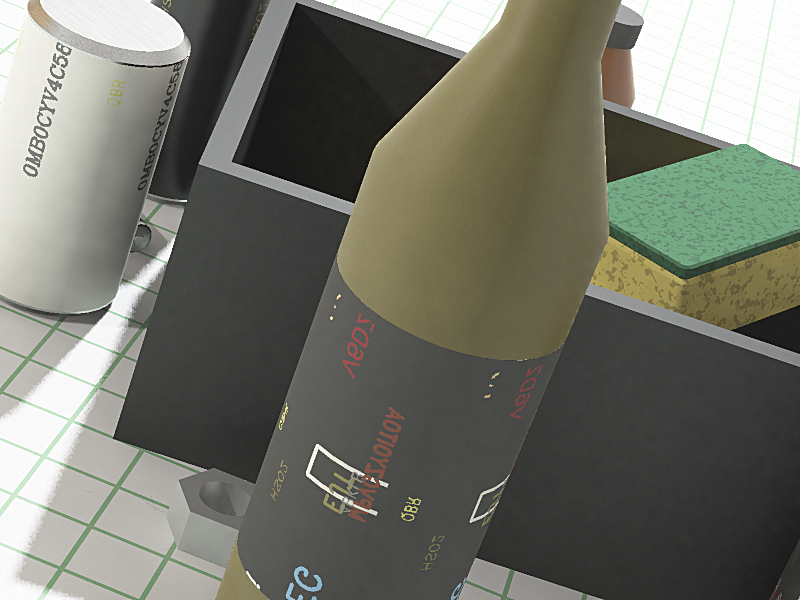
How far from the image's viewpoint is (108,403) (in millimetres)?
832

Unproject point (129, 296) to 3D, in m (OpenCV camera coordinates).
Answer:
(-0.115, -0.001, 0.909)

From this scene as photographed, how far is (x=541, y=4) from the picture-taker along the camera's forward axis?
23.98 inches

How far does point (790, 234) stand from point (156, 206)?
11.86 inches

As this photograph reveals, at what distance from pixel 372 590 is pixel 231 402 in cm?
14.7

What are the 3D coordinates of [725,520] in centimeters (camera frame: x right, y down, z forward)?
(12.2, 8.3, 80.4)

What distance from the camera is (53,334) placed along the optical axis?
0.86 metres

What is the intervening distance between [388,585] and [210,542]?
0.352ft

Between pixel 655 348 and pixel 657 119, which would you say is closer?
pixel 655 348

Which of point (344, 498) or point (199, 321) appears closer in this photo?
point (344, 498)

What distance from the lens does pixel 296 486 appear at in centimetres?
67.2

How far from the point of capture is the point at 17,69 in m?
0.84

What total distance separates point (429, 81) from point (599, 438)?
0.707 ft

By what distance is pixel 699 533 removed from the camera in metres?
0.81

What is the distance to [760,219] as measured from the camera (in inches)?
33.76

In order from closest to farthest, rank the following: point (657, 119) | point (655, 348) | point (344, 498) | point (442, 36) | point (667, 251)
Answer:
1. point (344, 498)
2. point (655, 348)
3. point (667, 251)
4. point (657, 119)
5. point (442, 36)

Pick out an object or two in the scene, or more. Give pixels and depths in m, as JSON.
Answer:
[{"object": "nut", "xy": [209, 514], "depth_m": 0.758}]

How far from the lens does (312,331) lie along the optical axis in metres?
0.67
